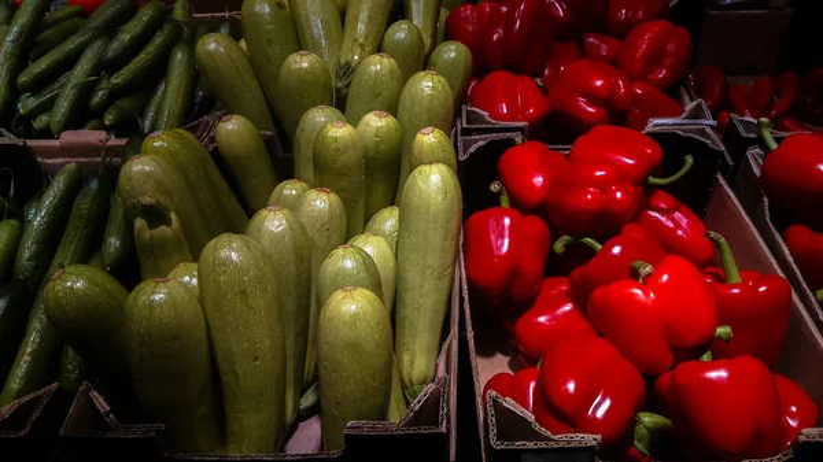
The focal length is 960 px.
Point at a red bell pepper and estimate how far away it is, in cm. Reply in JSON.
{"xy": [749, 309], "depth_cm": 73.4}
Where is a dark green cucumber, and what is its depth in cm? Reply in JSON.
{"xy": [77, 88], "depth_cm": 100.6}
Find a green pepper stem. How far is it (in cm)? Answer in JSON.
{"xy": [726, 258], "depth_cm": 76.1}
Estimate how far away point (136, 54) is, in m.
1.049
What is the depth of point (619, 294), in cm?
72.5
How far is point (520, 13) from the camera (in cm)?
101.4
